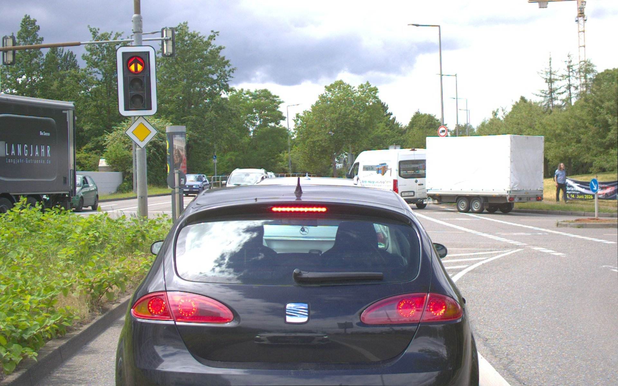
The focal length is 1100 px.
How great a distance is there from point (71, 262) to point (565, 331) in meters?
5.91

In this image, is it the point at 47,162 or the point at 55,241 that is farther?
the point at 47,162

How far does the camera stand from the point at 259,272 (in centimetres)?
564

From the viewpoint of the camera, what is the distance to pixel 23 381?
744cm

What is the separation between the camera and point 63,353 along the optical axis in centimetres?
854

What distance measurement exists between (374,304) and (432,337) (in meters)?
0.29

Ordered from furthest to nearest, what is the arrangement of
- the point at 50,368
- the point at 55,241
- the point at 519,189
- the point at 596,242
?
the point at 519,189 > the point at 596,242 > the point at 55,241 > the point at 50,368

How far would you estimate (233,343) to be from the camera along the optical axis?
4864 mm

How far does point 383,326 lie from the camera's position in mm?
4869

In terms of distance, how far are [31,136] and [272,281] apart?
23.0 meters

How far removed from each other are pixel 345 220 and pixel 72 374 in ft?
12.8

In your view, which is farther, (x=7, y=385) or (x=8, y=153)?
(x=8, y=153)

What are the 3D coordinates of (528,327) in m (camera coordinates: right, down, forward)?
(2.24, 1.39, 11.14)

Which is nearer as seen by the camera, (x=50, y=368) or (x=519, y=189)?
(x=50, y=368)

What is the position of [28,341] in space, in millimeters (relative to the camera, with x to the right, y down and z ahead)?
(-1944, 1054, 7687)

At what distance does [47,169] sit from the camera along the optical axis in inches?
1101

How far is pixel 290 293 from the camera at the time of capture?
498 centimetres

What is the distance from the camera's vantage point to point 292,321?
4778 millimetres

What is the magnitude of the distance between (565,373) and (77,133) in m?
22.6

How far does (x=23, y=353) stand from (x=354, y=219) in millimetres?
2825

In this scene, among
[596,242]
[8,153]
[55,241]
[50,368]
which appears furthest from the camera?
[8,153]

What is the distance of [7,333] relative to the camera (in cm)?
682

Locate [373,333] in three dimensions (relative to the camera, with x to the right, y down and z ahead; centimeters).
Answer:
(29, 63, 482)
